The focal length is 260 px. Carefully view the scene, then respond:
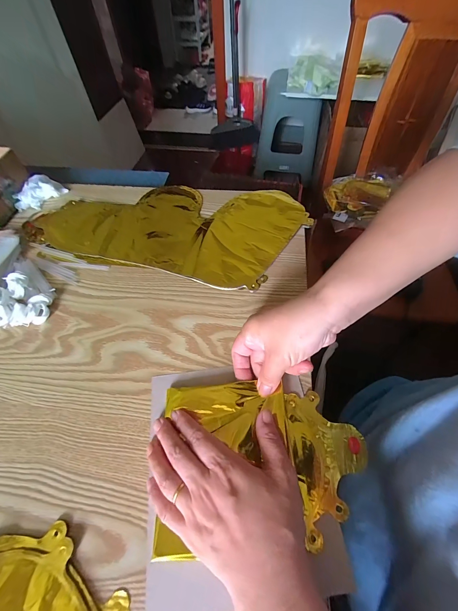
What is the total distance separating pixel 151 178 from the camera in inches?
21.89

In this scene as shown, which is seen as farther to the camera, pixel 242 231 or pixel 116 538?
pixel 242 231

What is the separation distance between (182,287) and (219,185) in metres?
0.697

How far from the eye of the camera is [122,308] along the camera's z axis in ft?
1.174

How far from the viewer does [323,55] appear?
5.632ft

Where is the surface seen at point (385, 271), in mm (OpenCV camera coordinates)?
(136, -29, 230)

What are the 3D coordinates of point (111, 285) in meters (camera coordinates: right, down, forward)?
(-0.169, -0.029, 0.380)

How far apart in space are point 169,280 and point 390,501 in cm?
36.7

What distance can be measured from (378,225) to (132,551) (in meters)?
0.353

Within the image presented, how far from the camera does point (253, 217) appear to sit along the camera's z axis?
0.435 m

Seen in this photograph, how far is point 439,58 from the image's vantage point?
681 mm

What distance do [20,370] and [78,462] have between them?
13.7cm

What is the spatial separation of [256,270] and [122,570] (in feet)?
1.106

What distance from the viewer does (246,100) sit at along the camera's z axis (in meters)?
1.628

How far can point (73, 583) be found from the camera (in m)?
0.212

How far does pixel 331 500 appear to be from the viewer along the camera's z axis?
23.4cm

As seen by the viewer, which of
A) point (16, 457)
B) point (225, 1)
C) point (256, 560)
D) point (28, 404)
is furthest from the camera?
point (225, 1)

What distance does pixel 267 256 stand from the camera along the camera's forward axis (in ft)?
1.285

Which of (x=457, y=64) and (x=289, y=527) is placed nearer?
(x=289, y=527)

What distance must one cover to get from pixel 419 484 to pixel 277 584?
0.499ft

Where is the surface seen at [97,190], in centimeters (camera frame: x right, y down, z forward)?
(-25.2, -22.0, 50.5)

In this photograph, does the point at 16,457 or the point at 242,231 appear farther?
the point at 242,231

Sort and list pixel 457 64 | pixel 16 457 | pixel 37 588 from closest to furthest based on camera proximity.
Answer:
pixel 37 588 < pixel 16 457 < pixel 457 64
